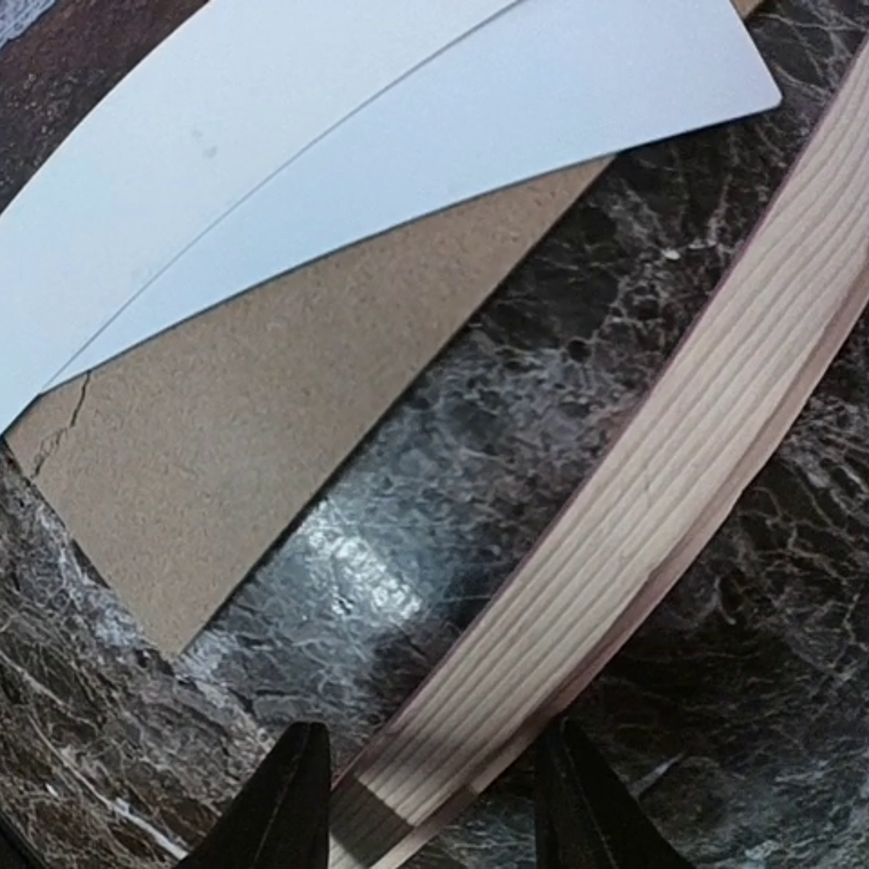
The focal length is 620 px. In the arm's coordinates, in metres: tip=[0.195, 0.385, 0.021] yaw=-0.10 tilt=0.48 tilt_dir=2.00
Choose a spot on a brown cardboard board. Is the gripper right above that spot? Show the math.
Brown cardboard board: pixel (180, 457)
Spot straight below the gripper: (432, 750)
Offset right in the image ≈ -0.052 m
Offset up in the image ≈ 0.047 m
Image right, in the arm's axes = (cos(yaw), sin(yaw)) = (cos(-0.10), sin(-0.10)) = (0.995, -0.100)
Image up, in the arm's axes = (-sin(yaw), cos(yaw)) = (0.100, 0.995)
Move = offset right * image right + offset up * image up = -0.052 * (0.995, -0.100) + 0.047 * (0.100, 0.995) = (-0.047, 0.052) m
Goal = tip + move = (0.195, 0.385) + (-0.047, 0.052) = (0.148, 0.437) m
Length of the move = sqrt((-0.047)^2 + 0.052^2) = 0.070 m
Lined up (within 0.02 m)? 0.070 >= 0.02, so no
